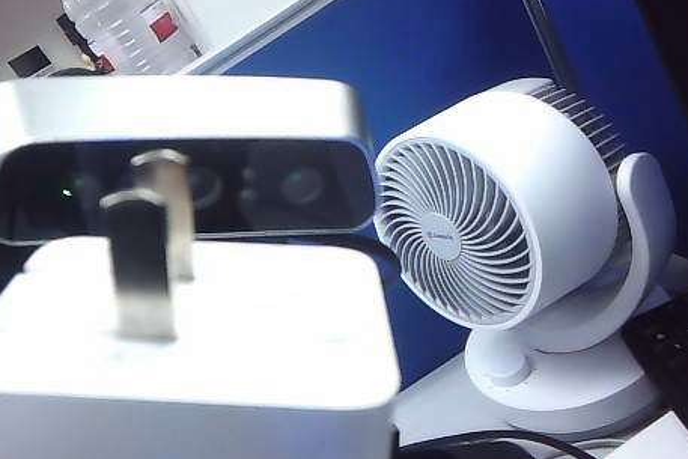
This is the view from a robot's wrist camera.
Taking its longest dimension, the fan measures about 29.4 cm.
